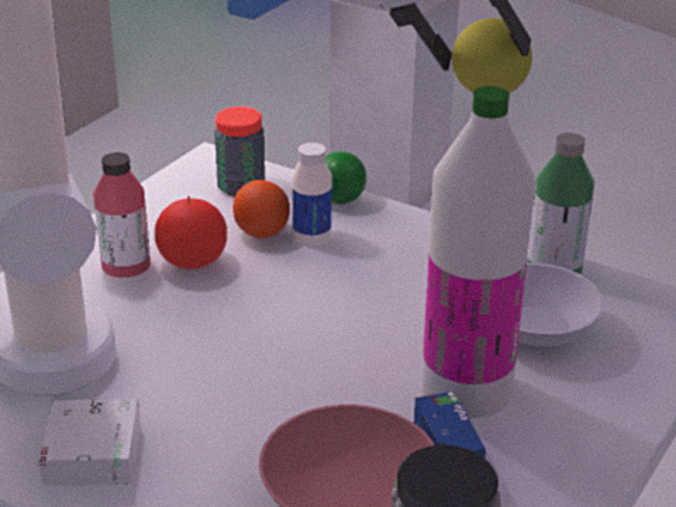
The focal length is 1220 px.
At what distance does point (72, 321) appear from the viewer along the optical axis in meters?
1.166

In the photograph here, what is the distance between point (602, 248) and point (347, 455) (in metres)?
1.796

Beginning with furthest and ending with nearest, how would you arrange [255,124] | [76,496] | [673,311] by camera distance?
1. [255,124]
2. [673,311]
3. [76,496]

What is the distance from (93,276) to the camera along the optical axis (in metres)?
1.344

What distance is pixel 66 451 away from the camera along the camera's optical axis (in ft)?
3.466

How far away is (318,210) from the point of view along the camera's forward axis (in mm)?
1377

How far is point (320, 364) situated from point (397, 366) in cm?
7.7

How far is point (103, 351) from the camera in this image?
1.179m

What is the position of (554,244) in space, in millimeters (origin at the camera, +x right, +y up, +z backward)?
(231, 10, -1318)

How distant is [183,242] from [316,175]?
0.547 ft

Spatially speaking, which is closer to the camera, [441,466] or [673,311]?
[441,466]

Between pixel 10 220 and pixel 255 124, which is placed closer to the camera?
pixel 10 220

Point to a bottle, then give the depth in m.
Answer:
(562, 207), 1.292 m

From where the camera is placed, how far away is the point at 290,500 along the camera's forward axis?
3.397 ft

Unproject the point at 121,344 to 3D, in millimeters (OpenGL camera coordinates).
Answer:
(-220, -92, -1239)

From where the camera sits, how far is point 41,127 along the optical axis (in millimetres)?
1050

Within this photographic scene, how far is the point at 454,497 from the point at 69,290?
1.521 ft

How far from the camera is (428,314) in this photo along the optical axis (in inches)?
44.17
